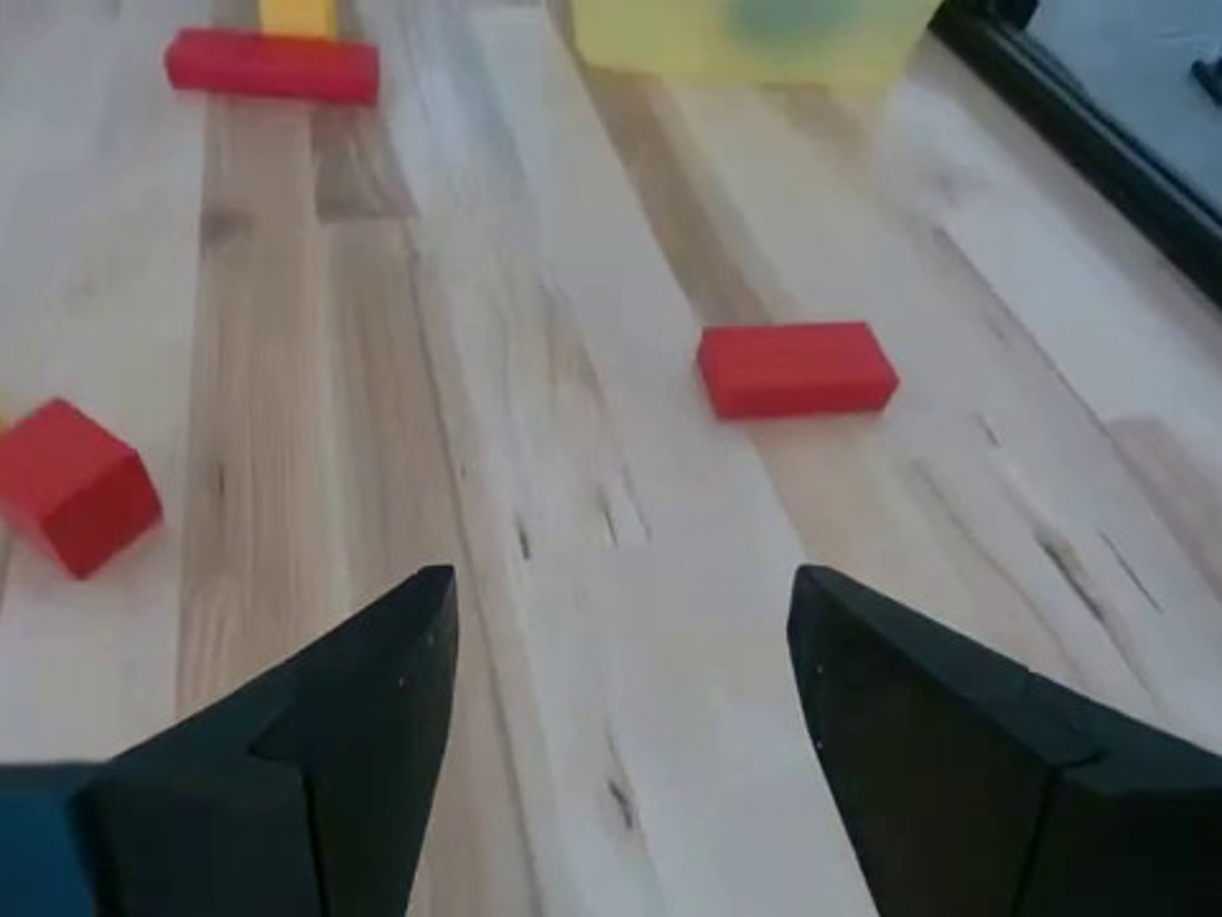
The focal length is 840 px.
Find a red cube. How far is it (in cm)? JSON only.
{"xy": [67, 485], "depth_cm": 20.3}
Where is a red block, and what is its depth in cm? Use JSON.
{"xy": [795, 370], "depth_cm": 27.4}
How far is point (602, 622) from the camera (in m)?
0.227
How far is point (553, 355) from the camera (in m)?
0.290
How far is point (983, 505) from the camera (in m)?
0.266
